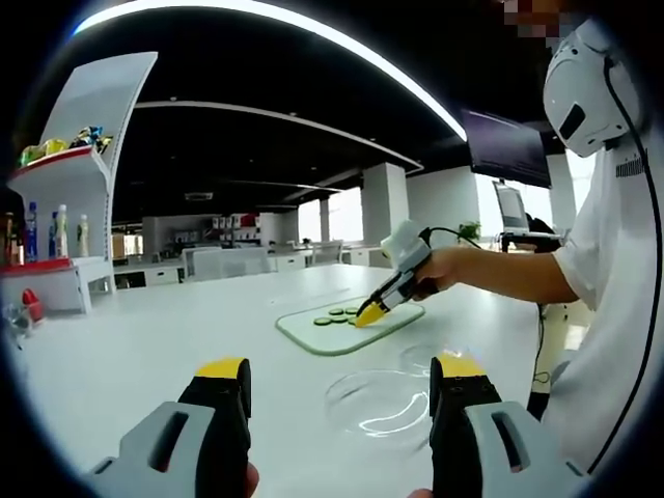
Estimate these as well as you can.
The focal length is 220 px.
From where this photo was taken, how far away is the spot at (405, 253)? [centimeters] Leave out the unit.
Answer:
35.4
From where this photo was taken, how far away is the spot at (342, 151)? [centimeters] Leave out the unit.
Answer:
414.5
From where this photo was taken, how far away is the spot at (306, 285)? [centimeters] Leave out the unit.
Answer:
81.1
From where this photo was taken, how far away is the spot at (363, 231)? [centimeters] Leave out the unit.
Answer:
523.2
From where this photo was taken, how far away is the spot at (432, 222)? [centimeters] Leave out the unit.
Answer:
510.3
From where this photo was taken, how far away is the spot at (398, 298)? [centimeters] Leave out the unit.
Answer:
33.8
